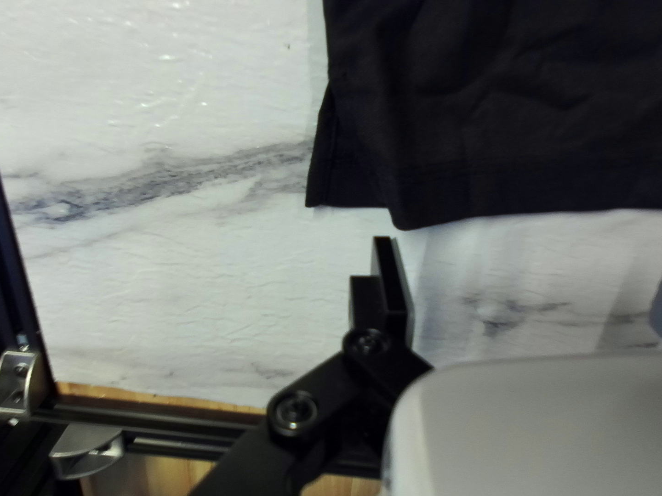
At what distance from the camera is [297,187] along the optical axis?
20.6 cm

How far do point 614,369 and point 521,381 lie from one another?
0.016m

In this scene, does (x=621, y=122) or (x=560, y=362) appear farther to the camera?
(x=621, y=122)

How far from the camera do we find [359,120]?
18.2 centimetres

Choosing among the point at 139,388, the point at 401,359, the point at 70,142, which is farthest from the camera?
the point at 139,388

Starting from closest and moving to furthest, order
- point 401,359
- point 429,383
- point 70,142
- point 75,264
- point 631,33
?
1. point 429,383
2. point 401,359
3. point 631,33
4. point 70,142
5. point 75,264

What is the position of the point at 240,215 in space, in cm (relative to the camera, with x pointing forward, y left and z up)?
(21.3, 4.0, 1.4)

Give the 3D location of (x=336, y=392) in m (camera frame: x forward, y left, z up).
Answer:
(0.100, -0.001, -0.030)

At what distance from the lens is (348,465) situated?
268 millimetres

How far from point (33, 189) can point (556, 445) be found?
0.737ft

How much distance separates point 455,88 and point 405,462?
0.149 metres

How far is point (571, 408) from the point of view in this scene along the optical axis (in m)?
0.072

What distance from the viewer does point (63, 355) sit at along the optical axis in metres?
0.257

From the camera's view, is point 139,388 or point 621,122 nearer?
point 621,122

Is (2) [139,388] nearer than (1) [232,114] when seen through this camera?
No

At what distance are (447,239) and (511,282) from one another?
0.124 feet

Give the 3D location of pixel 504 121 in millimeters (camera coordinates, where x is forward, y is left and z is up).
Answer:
(187, -66, 49)

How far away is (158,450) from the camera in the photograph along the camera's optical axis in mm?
269

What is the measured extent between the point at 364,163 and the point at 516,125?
5.9 centimetres

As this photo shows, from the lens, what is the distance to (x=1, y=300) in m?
0.252

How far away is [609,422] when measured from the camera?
7.0 cm

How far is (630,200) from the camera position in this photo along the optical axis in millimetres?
198

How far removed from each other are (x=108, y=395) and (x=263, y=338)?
100mm
